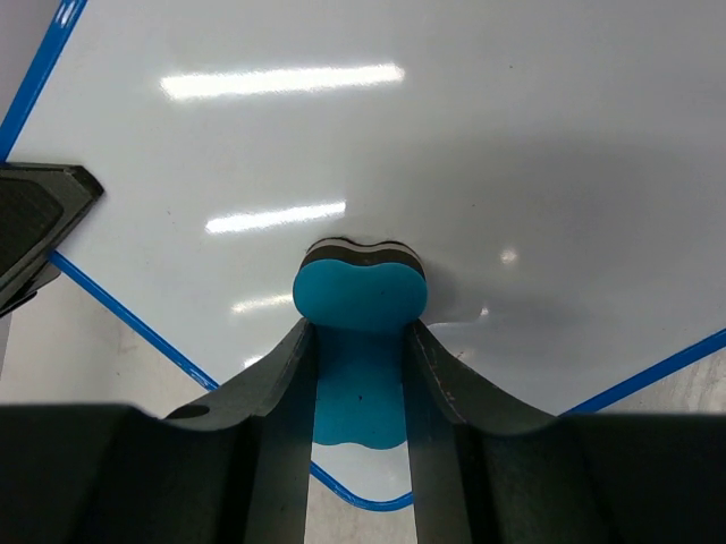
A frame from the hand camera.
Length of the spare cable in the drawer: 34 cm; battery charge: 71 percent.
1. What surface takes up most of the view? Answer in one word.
Whiteboard
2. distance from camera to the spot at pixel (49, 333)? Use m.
Maybe 0.459 m.
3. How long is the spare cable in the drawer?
34 cm
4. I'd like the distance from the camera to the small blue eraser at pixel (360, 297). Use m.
Its depth is about 0.133 m.
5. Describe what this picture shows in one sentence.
A dark two-fingered gripper holds a blue-topped eraser against a glossy white board with blue edging.
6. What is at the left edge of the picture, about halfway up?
A black, angular plastic piece
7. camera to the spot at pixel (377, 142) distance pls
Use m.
Roughly 0.135 m from the viewpoint.
